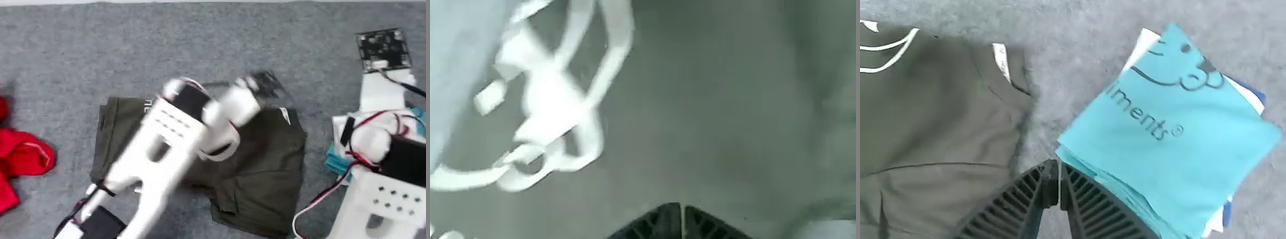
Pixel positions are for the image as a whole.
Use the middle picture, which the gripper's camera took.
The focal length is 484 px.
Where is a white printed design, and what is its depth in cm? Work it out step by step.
Location: (548, 100)
Endpoints: (501, 44), (604, 96)
Span in the image = √((604 − 501)² + (96 − 44)²) = 115 px
Physical span ≈ 5.2 cm
Distance = focal length × physical span / span in the image = 484 × 5.2 / 115 = 21.9 cm
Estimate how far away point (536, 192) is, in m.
0.232
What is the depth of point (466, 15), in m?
0.218
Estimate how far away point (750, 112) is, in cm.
21.2
